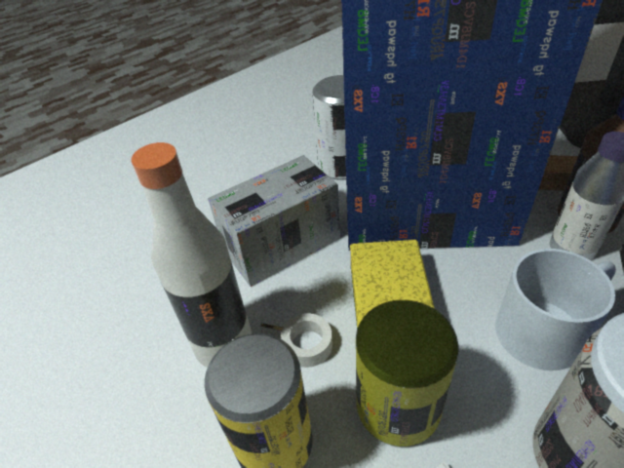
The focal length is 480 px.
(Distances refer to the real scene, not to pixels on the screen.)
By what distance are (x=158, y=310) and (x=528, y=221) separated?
1.443 feet

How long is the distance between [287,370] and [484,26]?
299 mm

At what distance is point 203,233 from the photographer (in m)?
0.362

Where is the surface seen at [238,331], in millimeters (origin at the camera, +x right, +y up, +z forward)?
(-68, -90, 441)

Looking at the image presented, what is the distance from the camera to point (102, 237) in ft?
1.993

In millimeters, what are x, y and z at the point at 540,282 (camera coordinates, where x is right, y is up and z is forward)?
(224, -47, 470)

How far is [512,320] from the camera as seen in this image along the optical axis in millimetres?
430

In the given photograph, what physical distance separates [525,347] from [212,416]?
0.944 feet

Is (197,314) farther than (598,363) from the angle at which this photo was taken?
Yes

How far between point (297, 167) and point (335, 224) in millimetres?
79

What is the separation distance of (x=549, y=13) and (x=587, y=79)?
0.516m

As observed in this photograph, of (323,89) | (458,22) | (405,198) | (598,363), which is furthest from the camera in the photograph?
(323,89)

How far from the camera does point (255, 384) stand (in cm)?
31.7

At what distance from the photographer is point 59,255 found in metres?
0.590

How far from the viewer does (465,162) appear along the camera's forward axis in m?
0.466

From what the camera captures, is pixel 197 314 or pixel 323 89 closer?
pixel 197 314

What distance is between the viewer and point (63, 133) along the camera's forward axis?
1996 millimetres

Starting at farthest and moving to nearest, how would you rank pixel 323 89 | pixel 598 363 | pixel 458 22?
pixel 323 89, pixel 458 22, pixel 598 363

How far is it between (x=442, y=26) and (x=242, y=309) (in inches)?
11.48

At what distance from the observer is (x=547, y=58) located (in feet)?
1.280

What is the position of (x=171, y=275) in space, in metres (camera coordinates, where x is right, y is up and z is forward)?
(-0.108, -0.032, 0.366)

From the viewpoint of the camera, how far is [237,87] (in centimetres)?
86.1
